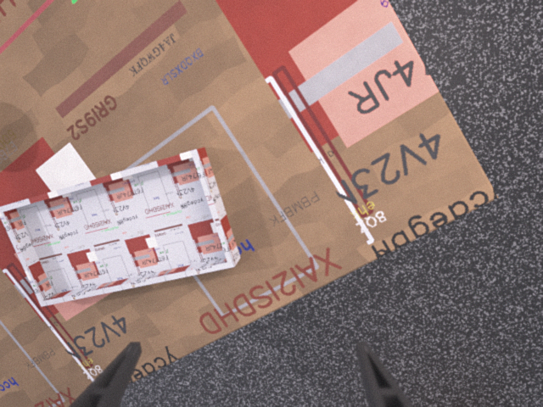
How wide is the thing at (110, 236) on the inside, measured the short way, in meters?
approximately 0.090 m
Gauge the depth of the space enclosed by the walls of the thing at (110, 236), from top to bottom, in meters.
approximately 0.014 m
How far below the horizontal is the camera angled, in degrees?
approximately 73 deg
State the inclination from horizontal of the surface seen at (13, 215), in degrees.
approximately 90 deg
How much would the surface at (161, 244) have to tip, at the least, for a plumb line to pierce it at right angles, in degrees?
approximately 0 deg
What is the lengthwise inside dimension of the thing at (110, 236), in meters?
approximately 0.189 m
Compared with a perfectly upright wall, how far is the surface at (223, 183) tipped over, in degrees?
approximately 90 deg
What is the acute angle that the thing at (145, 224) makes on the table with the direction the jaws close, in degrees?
approximately 15 deg
